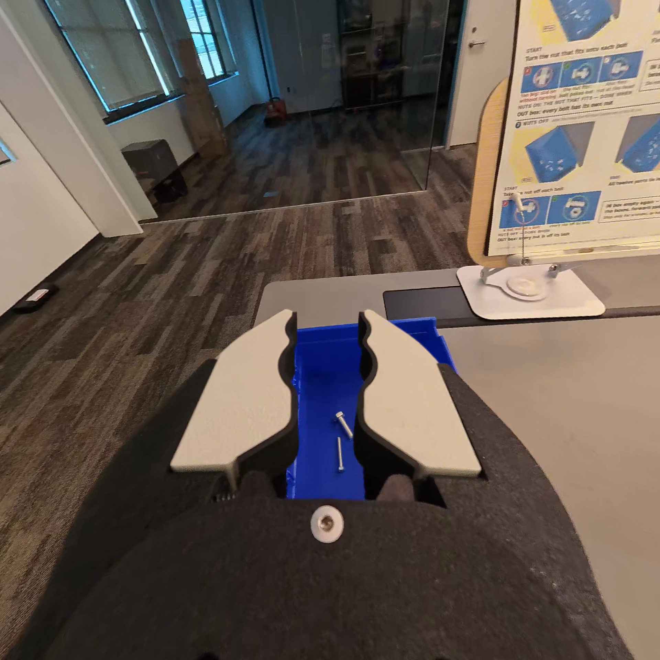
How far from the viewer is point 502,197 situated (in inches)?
14.95

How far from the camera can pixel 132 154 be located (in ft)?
9.524

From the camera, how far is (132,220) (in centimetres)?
264.4

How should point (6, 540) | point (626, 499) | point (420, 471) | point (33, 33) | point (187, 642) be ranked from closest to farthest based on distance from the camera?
point (187, 642) < point (420, 471) < point (626, 499) < point (6, 540) < point (33, 33)

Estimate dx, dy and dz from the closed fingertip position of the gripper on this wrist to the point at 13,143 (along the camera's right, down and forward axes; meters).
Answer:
(-2.366, -1.388, 1.924)

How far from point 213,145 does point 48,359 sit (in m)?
4.155

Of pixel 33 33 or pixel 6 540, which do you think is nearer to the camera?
pixel 6 540

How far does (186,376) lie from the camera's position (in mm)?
1419

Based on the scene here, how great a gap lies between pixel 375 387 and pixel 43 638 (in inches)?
2.98

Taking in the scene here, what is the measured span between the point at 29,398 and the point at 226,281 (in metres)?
1.207

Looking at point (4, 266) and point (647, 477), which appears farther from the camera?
point (4, 266)

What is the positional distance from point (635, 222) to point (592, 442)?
308 millimetres

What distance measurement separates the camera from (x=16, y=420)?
1355 millimetres

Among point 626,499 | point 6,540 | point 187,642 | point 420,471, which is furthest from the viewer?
point 6,540

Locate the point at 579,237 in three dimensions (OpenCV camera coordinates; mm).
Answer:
(354, -131, 394)

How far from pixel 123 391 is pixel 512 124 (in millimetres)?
1747

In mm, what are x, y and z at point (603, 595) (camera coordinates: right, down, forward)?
(262, 253, 264)

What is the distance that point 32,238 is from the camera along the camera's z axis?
2147 mm

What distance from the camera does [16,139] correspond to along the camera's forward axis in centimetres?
208.5

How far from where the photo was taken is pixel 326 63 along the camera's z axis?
4924mm

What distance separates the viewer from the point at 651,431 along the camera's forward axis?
356 millimetres

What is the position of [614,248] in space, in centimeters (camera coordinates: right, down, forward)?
(40.5, -11.6, 39.3)

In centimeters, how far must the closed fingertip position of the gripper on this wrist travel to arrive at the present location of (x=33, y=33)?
342.5

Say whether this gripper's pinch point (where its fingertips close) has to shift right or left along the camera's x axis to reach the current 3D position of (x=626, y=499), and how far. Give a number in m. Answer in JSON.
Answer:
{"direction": "right", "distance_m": 0.334}

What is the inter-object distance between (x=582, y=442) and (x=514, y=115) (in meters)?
0.421

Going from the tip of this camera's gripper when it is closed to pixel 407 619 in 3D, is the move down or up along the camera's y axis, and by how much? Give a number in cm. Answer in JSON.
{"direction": "down", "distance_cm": 4.9}

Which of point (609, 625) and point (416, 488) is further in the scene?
point (416, 488)
